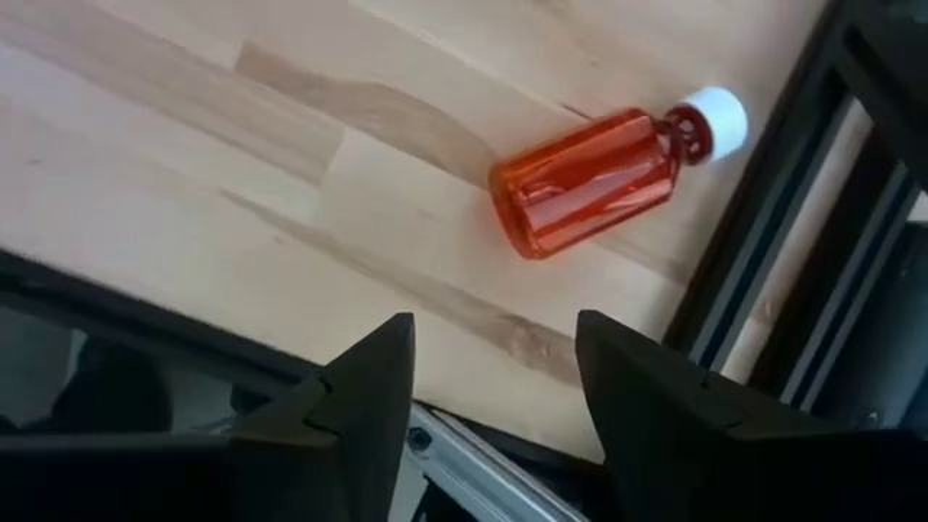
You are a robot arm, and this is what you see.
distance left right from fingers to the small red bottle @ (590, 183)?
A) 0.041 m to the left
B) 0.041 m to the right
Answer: B)
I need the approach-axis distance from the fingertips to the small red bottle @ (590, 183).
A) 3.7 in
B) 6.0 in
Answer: A)
